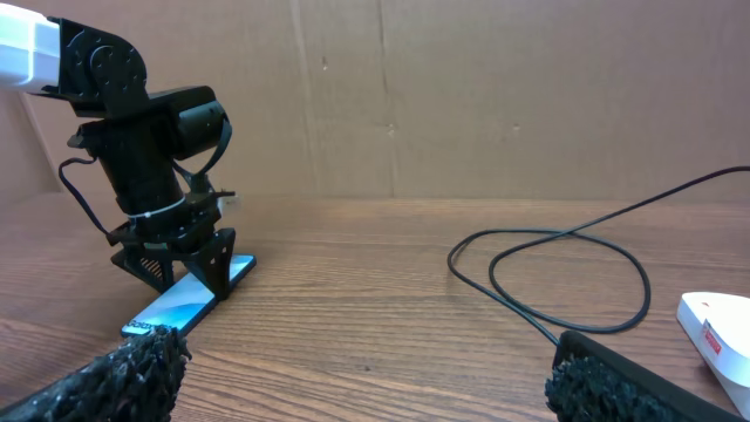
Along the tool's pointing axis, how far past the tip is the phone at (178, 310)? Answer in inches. approximately 10.1 in
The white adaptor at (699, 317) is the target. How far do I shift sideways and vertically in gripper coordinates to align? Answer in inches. right by 10.3 in, down by 5.2 in
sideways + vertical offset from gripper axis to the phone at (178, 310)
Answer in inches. left by 8.4 in, down by 7.9 in
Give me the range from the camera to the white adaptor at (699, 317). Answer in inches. approximately 11.9 in
